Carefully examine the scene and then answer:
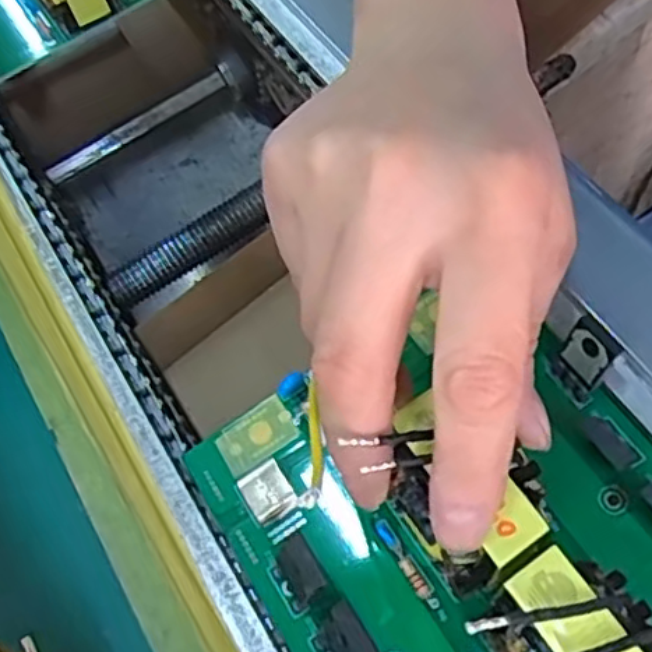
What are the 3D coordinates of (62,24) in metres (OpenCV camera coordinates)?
(-0.118, -0.135, 0.341)

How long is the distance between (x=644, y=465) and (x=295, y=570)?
10.8 cm

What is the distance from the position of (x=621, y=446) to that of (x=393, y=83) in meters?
0.13

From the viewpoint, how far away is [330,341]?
6.84 inches

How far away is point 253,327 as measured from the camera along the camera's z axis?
0.39 meters

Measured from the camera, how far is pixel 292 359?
40.9 cm

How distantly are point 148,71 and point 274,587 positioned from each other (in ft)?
1.21

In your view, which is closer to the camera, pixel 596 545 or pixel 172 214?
pixel 596 545

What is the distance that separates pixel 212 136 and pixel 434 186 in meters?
0.30

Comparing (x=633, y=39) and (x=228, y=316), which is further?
(x=633, y=39)

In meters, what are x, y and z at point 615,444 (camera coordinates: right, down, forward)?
(0.088, 0.036, 0.239)

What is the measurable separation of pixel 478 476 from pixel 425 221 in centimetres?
5.7

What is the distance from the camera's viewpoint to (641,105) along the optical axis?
0.81 m

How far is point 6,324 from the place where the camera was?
0.868 feet

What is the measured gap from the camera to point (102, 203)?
43.3 centimetres

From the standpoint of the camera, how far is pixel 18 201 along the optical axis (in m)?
0.30

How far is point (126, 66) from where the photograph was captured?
48.8cm

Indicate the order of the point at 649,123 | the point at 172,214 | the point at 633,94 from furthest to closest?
the point at 649,123
the point at 633,94
the point at 172,214

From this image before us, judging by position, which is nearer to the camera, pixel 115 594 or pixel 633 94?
pixel 115 594

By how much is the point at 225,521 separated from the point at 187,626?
0.03 m

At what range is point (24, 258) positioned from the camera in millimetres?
286

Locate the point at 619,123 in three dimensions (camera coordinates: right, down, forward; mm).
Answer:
(311, -215, 804)

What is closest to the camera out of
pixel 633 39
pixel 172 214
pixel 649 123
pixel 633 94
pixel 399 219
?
pixel 399 219
